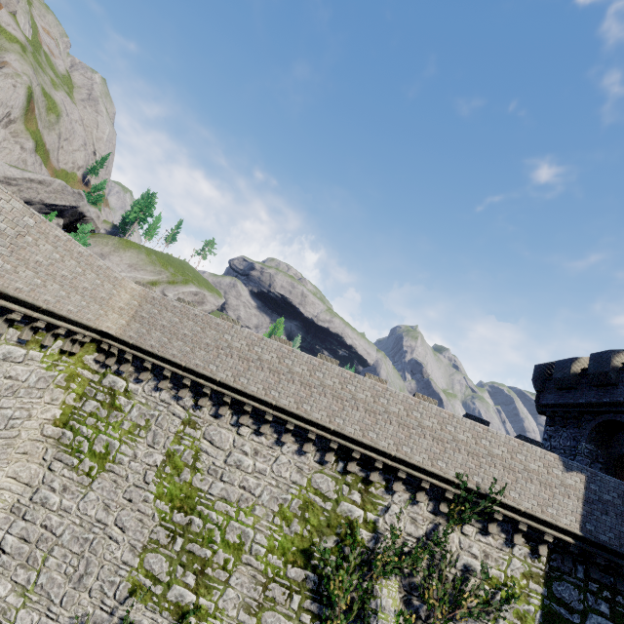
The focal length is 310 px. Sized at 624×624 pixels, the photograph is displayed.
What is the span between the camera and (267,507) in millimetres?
12734

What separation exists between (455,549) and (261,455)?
8562 mm

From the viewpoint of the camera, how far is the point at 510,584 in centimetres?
1205

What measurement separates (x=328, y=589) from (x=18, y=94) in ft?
274

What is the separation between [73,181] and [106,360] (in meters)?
72.8

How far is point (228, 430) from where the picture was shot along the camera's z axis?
13609 millimetres

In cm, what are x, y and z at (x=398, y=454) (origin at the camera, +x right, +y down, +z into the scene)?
(358, 593, 1295)

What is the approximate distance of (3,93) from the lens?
2087 inches

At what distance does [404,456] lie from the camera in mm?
12922

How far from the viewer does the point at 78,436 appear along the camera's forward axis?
530 inches

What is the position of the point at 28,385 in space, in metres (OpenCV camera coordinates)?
(-11.09, 2.88, 12.21)

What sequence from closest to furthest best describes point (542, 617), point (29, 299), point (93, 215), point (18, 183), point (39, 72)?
point (29, 299) < point (542, 617) < point (18, 183) < point (93, 215) < point (39, 72)

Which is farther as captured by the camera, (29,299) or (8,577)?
(8,577)

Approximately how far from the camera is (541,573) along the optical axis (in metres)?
12.2

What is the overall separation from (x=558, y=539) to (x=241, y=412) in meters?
13.9

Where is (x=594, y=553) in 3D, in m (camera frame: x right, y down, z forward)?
(10.91, 9.32, 12.05)

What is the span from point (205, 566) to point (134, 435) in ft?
19.5

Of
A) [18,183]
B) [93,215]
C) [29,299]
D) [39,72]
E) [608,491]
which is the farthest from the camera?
[39,72]

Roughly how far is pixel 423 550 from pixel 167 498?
409 inches

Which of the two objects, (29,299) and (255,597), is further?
(255,597)

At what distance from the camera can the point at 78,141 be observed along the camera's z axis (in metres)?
69.8

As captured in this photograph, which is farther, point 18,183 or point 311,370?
point 18,183

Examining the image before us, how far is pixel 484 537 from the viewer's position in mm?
12516
